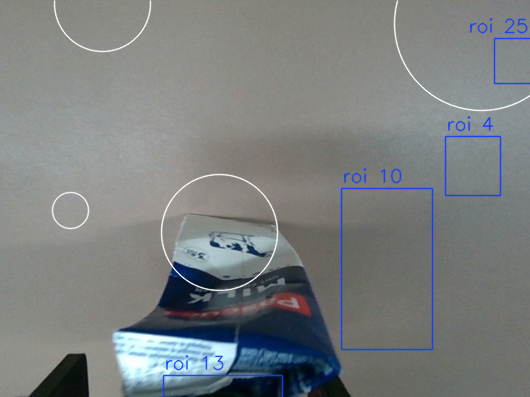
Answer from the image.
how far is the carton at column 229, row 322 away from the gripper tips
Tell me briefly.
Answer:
The distance separating the carton at column 229, row 322 from the fingertips is 0.062 meters.
